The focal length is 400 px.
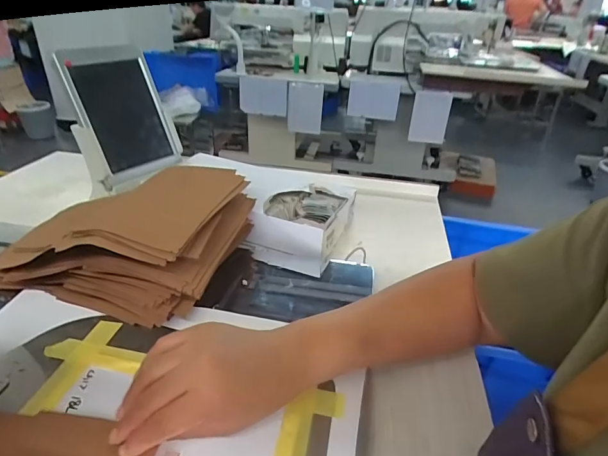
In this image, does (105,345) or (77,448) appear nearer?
(77,448)

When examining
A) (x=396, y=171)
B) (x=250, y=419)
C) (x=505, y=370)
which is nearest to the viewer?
(x=250, y=419)

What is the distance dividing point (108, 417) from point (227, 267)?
0.246m

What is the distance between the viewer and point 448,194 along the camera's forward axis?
2698 millimetres

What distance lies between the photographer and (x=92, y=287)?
1.369 ft

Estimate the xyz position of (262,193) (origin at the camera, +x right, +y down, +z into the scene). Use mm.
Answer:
(-87, -72, 835)

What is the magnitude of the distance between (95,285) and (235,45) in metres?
2.607

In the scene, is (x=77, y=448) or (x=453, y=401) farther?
(x=453, y=401)

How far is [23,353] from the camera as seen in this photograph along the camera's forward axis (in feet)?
1.256

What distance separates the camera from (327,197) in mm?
632

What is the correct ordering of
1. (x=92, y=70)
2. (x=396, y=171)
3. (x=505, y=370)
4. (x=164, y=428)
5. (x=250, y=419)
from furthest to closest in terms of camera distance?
(x=396, y=171) → (x=92, y=70) → (x=505, y=370) → (x=250, y=419) → (x=164, y=428)

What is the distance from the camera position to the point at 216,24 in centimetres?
260.7

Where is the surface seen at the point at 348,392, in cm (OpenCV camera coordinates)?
(4.0, 14.6, 35.5)

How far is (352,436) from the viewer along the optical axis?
326mm

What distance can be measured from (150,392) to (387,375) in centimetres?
22.8

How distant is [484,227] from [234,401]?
64.7 centimetres

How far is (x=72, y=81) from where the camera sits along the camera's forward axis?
59.2 cm

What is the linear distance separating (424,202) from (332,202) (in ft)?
0.702

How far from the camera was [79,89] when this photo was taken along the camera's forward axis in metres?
0.594

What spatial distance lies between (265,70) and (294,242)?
2.421 meters

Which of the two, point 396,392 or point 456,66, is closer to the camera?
point 396,392

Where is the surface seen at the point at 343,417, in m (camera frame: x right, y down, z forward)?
(0.033, 0.160, 0.338)

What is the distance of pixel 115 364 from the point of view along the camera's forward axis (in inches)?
14.67
